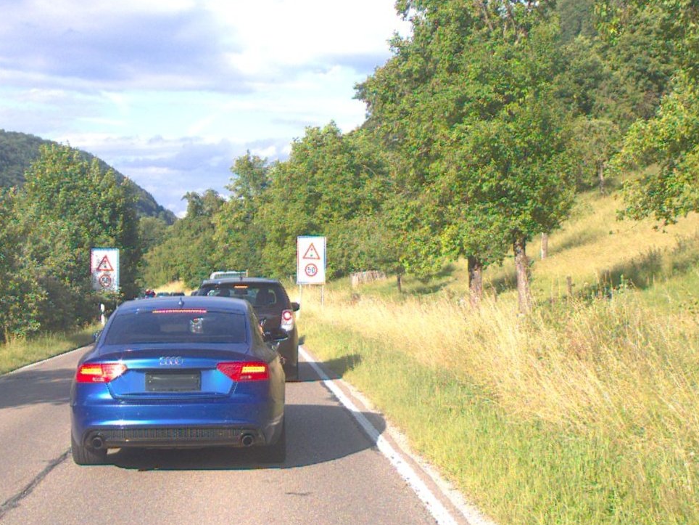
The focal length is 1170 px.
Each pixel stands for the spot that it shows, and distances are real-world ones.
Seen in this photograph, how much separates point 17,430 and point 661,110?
1870 cm

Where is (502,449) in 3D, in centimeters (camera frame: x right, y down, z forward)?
(124, 145, 957)

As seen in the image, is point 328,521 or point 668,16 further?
point 668,16

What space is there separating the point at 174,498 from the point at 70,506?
2.47 ft

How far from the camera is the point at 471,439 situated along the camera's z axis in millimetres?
10271

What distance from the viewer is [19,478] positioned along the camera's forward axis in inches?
362

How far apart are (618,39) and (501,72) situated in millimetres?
11413

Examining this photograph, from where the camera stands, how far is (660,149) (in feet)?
82.3

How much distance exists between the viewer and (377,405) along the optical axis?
579 inches

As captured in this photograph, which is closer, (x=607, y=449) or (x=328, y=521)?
(x=328, y=521)

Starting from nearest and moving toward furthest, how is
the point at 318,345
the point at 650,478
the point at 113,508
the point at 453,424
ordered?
the point at 650,478 → the point at 113,508 → the point at 453,424 → the point at 318,345

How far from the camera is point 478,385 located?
588 inches

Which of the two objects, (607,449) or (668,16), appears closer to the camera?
(607,449)

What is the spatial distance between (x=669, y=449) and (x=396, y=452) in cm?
354

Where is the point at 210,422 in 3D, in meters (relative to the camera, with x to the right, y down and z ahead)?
(-1.07, 1.17, 8.96)

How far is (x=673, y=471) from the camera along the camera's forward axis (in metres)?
7.56

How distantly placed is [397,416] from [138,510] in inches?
228

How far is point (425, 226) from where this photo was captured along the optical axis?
100.0ft

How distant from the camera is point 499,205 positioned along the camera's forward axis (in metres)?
25.7

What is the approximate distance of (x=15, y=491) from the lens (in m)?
8.64

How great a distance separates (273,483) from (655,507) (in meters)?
2.95

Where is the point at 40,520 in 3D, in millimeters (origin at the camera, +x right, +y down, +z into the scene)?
(-1992, 1582, 7425)

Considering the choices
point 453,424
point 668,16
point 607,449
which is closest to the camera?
point 607,449
